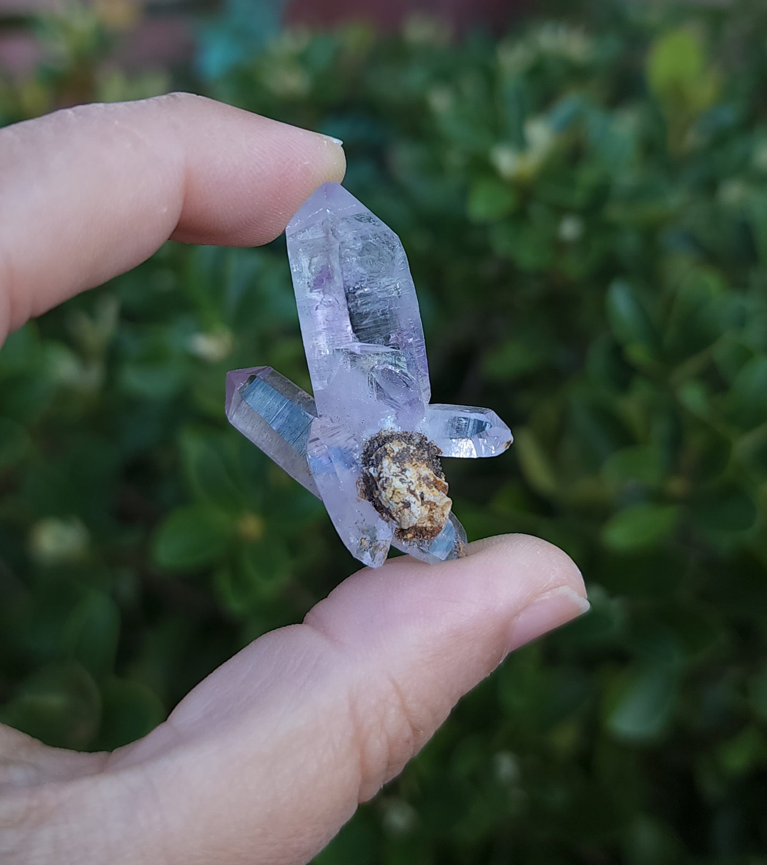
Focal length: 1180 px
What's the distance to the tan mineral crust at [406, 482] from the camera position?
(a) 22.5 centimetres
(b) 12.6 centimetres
(b)
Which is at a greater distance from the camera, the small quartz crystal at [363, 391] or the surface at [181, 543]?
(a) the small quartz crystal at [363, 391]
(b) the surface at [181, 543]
(b)
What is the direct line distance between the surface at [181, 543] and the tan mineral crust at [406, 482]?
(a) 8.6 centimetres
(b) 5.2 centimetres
(b)
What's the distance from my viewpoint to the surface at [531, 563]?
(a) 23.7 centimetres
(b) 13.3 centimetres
(b)
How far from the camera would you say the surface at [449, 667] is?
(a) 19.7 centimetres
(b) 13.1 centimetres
(b)
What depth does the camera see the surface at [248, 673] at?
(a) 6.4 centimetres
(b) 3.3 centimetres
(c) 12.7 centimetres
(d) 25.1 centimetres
(c)
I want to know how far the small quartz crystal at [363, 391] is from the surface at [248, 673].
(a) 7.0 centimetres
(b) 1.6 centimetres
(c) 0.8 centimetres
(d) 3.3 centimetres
(d)
